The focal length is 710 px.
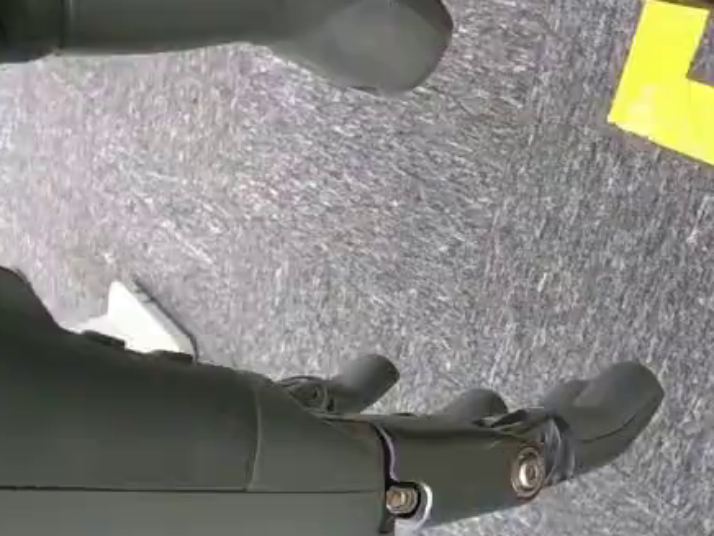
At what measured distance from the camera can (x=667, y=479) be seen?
2.183 ft

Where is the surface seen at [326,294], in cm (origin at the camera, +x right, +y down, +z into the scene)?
(-3.9, 3.9, 105.4)

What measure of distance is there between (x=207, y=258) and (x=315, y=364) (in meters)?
0.331

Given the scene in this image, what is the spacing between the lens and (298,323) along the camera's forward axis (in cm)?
111.5

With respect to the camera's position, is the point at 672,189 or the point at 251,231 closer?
the point at 672,189

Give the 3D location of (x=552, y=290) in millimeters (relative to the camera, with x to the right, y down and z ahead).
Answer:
(214, 25, 751)

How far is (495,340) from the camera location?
820 mm

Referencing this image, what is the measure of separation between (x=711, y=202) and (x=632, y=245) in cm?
9.0

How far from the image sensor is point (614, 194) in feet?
2.240

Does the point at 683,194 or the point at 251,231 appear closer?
the point at 683,194

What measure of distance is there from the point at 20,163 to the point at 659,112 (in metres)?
1.749

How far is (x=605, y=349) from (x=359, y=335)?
1.287 ft

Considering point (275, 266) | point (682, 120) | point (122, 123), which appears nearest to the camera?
point (682, 120)

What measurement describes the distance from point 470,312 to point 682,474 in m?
0.303

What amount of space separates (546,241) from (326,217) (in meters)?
0.380

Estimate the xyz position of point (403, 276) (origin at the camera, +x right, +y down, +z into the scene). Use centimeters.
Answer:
(6.4, 1.1, 92.6)

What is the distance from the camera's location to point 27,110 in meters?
1.883

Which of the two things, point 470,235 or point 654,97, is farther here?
point 470,235

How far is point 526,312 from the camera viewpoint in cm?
78.0

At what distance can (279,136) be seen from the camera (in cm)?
110.7

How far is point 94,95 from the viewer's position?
5.195ft

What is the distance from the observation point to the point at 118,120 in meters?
1.510

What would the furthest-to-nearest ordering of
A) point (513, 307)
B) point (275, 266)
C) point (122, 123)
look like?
point (122, 123), point (275, 266), point (513, 307)
